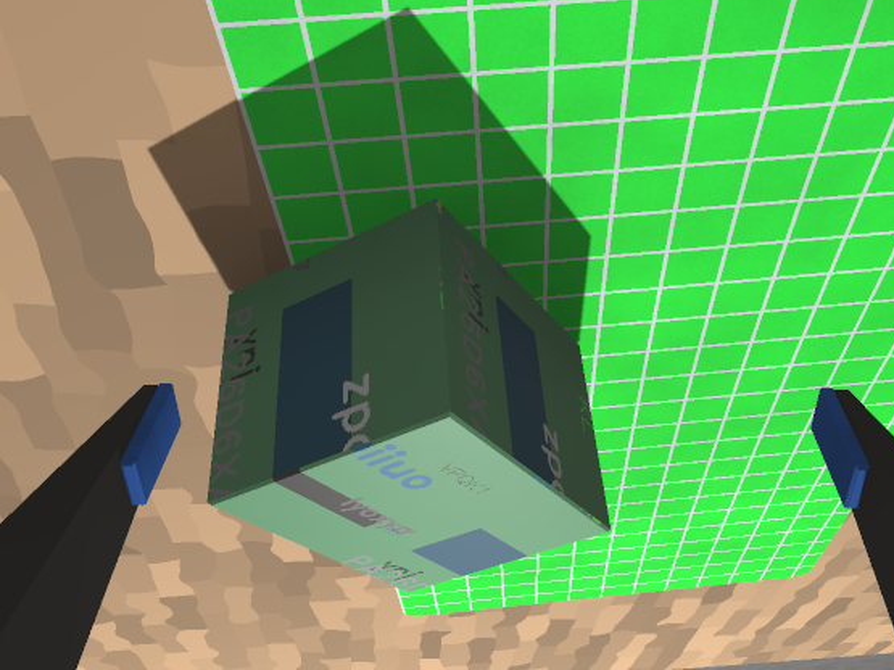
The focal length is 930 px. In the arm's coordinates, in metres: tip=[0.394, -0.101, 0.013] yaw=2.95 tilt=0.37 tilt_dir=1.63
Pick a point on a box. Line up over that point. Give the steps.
Box: at (405, 409)
Where the gripper would land: (462, 62)
Offset right in the picture ≈ -0.018 m
Offset up in the picture ≈ -0.048 m
Picture right, in the arm's axes = (cos(yaw), sin(yaw)) = (cos(2.95), sin(2.95)) = (-0.982, 0.190)
Picture up, in the arm's axes = (-sin(yaw), cos(yaw)) = (-0.190, -0.982)
Move = offset right × picture right + offset up × picture up = -0.018 × (-0.982, 0.190) + (-0.048) × (-0.190, -0.982) = (0.027, 0.044) m
New position = tip + move = (0.394, -0.101) + (0.027, 0.044) = (0.421, -0.057) m
Length of the move = √(0.027² + 0.044²) = 0.052 m
Lined up before the move (within 0.02 m)? 0.052 ≥ 0.02, so no
